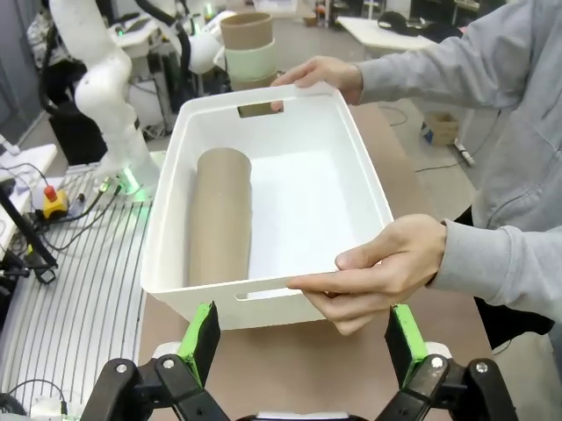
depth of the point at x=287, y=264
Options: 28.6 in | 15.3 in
15.3 in

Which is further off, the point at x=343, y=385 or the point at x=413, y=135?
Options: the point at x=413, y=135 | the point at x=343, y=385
the point at x=413, y=135

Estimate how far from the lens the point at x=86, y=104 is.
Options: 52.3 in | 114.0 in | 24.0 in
24.0 in

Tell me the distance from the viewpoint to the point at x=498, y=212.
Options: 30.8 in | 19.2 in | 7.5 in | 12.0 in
19.2 in

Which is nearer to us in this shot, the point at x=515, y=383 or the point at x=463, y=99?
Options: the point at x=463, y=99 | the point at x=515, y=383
the point at x=463, y=99

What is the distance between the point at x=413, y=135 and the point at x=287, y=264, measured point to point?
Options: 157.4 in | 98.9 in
98.9 in

